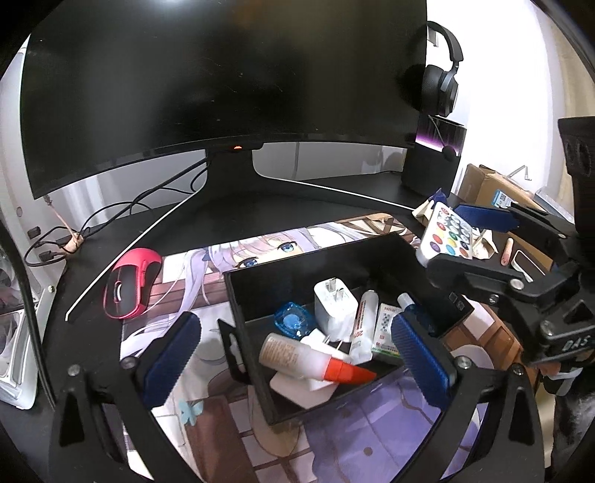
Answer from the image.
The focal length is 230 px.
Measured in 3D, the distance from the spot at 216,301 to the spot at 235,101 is 221 mm.
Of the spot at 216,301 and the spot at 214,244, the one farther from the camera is the spot at 214,244.
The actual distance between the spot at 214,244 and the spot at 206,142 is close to 144 mm.
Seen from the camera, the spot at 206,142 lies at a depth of 224 mm.
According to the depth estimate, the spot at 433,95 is 245 mm from the camera.
